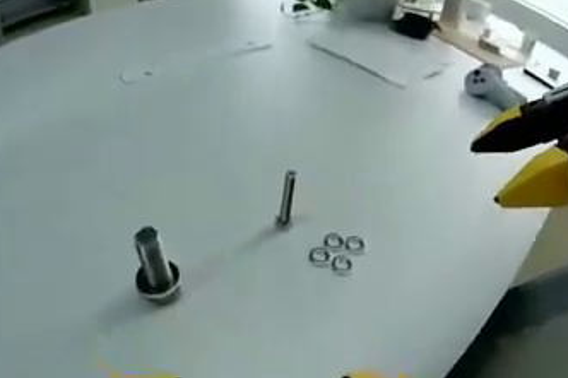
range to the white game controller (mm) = 559
